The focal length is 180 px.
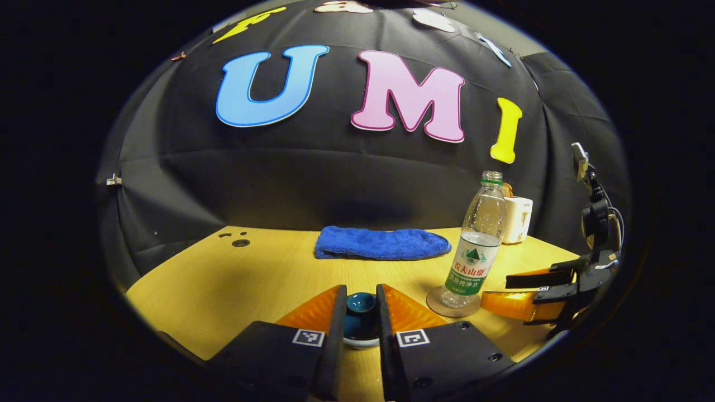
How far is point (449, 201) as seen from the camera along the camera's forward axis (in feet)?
1.656

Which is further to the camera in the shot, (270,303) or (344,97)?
(344,97)

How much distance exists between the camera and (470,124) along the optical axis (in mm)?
407

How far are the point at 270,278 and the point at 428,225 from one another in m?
0.481

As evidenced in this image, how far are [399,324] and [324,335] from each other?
43 millimetres

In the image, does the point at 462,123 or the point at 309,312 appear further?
the point at 462,123

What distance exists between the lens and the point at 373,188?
0.468 metres

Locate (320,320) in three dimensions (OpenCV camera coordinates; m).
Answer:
(-0.022, 0.079, 0.082)

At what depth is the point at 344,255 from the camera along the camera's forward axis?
37.6 cm

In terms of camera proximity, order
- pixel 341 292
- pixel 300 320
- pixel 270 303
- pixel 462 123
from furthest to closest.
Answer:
1. pixel 462 123
2. pixel 270 303
3. pixel 341 292
4. pixel 300 320

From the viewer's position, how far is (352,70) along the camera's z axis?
33.3cm

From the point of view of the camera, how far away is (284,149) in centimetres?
39.6

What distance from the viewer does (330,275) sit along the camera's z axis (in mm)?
301

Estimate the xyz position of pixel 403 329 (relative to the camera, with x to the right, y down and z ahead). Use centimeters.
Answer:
(2.5, 7.8, 7.0)

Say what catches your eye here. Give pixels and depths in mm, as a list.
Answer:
- teacup lid [361,305]: 115 mm

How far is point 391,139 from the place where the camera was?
41.5 cm

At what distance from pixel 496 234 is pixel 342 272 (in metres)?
0.271

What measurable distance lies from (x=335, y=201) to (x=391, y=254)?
0.722ft
